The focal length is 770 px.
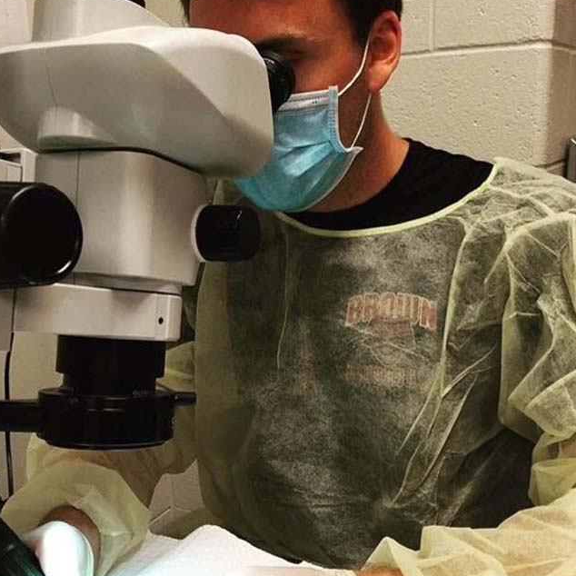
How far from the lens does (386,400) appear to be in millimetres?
1035

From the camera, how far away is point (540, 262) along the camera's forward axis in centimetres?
98

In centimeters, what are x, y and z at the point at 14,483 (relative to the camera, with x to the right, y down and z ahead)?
(-53, 38, 147)

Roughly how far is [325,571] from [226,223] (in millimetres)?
366

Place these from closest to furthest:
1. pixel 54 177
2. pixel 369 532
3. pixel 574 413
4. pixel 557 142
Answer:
pixel 54 177 < pixel 574 413 < pixel 369 532 < pixel 557 142

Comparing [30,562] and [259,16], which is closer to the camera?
[30,562]

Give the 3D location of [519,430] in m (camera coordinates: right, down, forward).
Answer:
(0.31, 0.19, 1.03)

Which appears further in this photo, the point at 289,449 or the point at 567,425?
the point at 289,449

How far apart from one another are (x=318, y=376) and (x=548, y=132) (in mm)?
611

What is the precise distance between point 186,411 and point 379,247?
0.42 m

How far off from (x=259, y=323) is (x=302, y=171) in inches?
10.0

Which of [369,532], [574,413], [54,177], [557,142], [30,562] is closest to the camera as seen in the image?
[54,177]

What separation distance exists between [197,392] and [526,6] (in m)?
0.84

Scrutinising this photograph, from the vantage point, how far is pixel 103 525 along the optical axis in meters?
0.91

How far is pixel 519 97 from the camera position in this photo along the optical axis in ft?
4.38

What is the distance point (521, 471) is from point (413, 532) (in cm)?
18

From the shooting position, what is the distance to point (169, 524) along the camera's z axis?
4.34 ft

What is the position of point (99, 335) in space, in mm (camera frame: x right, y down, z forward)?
(-151, 38, 614)

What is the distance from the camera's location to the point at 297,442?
1.09 m

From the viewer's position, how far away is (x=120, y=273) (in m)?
0.60

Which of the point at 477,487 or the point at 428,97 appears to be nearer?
the point at 477,487

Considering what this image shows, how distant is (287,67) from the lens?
769 mm

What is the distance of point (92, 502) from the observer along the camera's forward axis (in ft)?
3.06
